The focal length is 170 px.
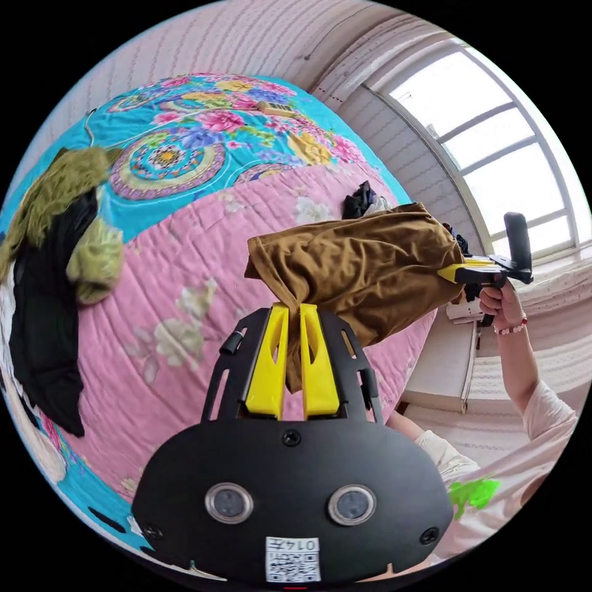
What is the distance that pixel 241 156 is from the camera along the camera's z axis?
0.380 metres

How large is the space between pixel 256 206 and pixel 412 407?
6.351ft

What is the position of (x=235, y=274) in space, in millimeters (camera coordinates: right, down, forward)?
(-123, -54, 329)

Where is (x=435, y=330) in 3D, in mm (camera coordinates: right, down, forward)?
(1508, 310, 1522)

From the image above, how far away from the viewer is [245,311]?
328 mm

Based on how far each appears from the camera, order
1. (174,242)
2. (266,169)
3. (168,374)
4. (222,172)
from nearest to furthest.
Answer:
1. (168,374)
2. (174,242)
3. (222,172)
4. (266,169)

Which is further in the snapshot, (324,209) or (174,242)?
(324,209)

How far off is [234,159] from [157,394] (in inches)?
23.11

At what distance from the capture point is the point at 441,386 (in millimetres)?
1013

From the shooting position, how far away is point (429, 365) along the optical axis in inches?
49.57

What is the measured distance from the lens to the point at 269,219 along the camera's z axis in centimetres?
38.5

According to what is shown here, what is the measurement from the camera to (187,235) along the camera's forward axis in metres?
0.292

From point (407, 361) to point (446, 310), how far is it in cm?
145.1

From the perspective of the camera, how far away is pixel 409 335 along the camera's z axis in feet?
1.897

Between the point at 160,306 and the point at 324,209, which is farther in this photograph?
the point at 324,209

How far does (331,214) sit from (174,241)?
42.5 centimetres

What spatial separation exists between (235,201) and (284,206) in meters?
0.128

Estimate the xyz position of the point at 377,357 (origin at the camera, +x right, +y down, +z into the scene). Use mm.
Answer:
(240, 167, 475)

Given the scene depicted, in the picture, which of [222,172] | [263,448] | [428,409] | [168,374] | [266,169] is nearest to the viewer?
[263,448]

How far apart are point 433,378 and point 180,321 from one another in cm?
173.6

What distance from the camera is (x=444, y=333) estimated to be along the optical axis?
140.0cm

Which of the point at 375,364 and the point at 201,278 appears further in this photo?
the point at 375,364

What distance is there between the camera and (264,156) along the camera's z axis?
0.416 metres
